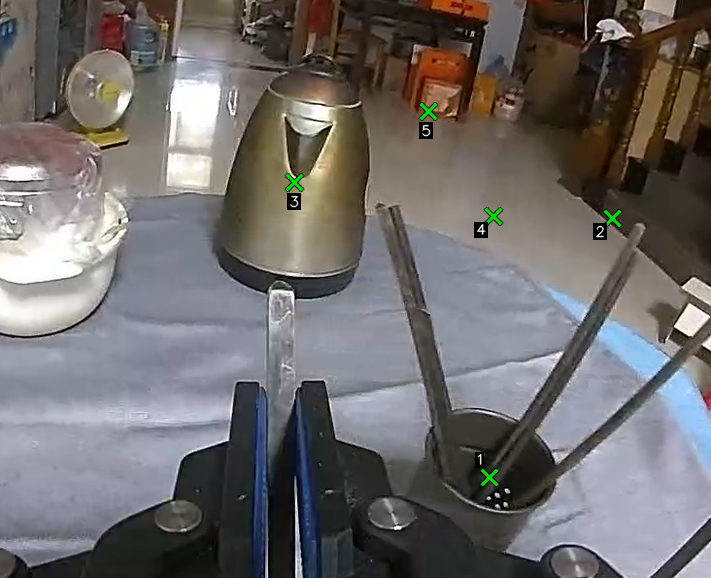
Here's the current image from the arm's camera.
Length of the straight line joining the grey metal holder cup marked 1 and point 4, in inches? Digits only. 96.4
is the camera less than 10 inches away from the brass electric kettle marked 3 No
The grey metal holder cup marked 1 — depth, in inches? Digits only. 13.5
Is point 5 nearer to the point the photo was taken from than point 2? No
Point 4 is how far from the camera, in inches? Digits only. 105.8
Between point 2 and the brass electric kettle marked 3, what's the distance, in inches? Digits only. 111.8
